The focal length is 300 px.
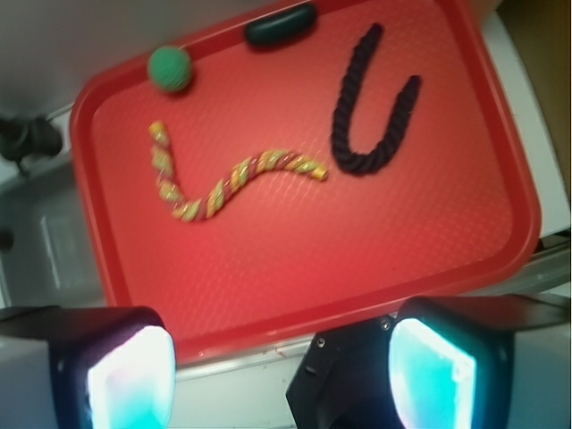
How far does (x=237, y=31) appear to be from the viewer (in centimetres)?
28.1

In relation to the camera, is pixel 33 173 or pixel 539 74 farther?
pixel 33 173

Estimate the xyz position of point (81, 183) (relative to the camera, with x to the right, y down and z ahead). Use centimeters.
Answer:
(-20.1, -3.7, 30.3)

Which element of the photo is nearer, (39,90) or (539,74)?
(539,74)

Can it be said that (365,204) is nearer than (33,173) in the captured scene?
Yes

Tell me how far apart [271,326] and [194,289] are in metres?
0.084

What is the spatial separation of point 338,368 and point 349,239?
4.43 inches

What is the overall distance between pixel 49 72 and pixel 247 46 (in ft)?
0.666

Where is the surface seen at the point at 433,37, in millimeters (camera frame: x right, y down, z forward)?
(154, -174, 266)

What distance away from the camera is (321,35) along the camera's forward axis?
0.921ft

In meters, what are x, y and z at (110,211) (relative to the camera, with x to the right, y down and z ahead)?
(-0.171, -0.008, 0.307)

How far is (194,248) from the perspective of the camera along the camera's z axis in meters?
0.292

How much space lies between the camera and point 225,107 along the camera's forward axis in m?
0.291

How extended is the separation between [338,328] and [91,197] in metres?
0.279

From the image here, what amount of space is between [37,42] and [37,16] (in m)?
0.031

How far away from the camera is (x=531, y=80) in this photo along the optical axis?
0.833 feet

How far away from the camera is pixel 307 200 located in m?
0.278

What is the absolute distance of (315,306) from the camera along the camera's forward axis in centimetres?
27.6

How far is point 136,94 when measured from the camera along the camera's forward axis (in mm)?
305

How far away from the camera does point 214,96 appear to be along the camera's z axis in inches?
11.54

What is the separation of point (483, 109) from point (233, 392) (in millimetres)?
366
